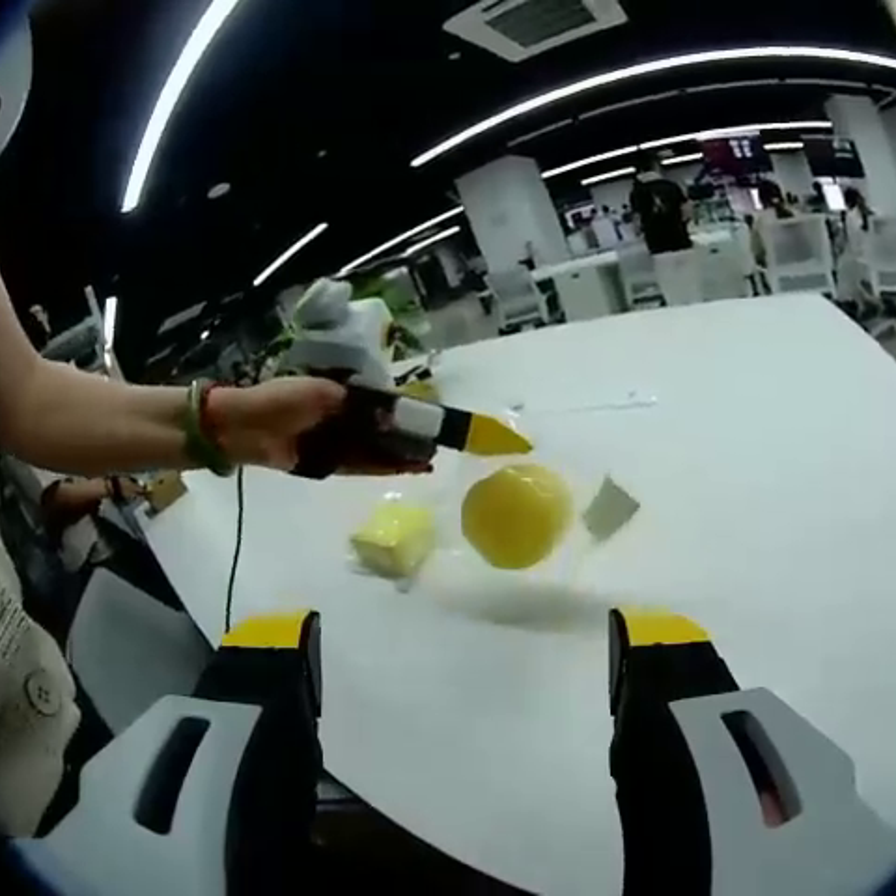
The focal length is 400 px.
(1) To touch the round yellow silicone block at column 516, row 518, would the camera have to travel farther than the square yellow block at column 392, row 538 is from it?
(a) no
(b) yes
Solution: a
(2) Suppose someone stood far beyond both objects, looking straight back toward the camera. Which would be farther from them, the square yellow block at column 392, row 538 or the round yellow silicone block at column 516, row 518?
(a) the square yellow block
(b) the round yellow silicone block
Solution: b
